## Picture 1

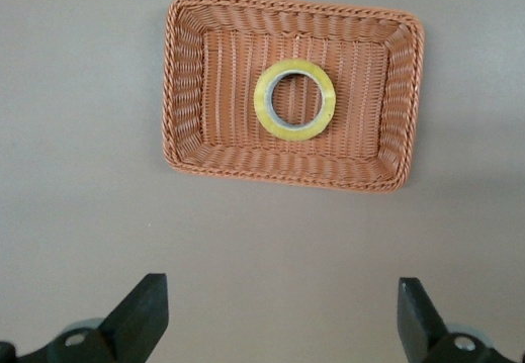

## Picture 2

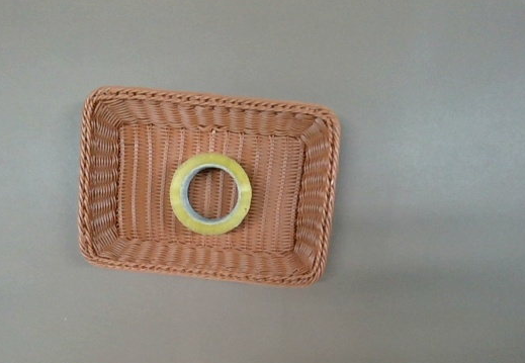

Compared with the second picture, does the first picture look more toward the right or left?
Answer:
left
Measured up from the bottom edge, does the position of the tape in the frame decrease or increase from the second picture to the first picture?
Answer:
increase
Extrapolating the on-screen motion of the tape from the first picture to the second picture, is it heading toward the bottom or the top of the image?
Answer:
the bottom
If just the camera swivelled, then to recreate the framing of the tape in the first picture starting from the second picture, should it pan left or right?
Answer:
left
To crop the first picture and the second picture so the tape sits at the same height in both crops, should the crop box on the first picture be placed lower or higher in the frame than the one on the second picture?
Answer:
higher
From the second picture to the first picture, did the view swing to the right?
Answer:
no
